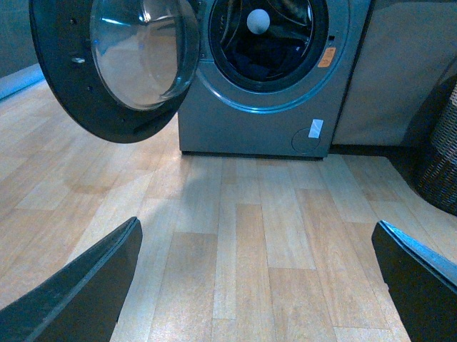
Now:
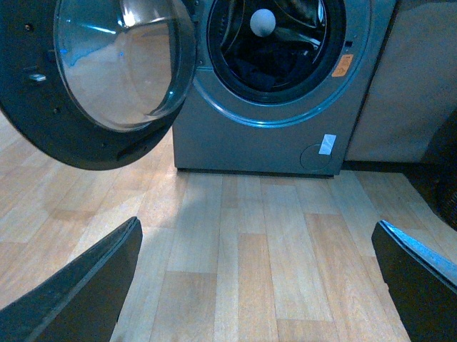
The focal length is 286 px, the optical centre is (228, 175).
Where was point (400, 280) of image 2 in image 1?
on the gripper
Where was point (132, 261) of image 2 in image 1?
on the gripper
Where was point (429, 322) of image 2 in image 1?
on the gripper
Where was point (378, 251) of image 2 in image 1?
on the gripper
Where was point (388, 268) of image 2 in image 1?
on the gripper
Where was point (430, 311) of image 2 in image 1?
on the gripper
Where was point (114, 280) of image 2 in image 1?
on the gripper
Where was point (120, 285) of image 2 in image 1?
on the gripper
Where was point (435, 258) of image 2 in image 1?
on the gripper
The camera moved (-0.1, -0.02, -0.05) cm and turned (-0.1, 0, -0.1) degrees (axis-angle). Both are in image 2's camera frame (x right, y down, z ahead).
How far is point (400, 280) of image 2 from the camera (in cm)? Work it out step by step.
Match in image 1: it moves with the camera, so can't triangulate
Estimated depth ≈ 8.7 cm
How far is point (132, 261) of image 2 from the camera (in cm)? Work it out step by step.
Match in image 1: it moves with the camera, so can't triangulate
Estimated depth ≈ 9.4 cm
